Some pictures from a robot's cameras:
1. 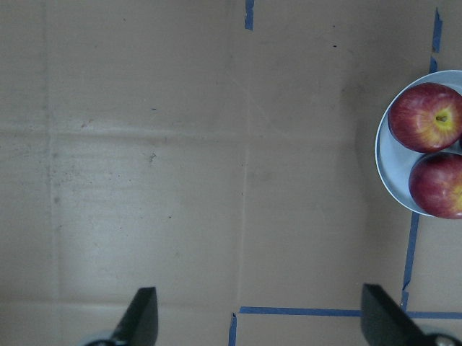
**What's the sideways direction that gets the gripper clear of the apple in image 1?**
Left

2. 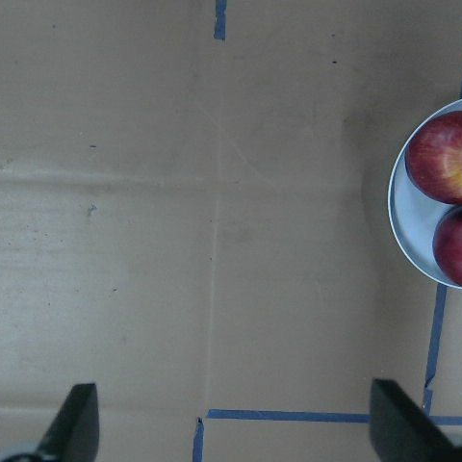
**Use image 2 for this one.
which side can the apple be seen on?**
Right

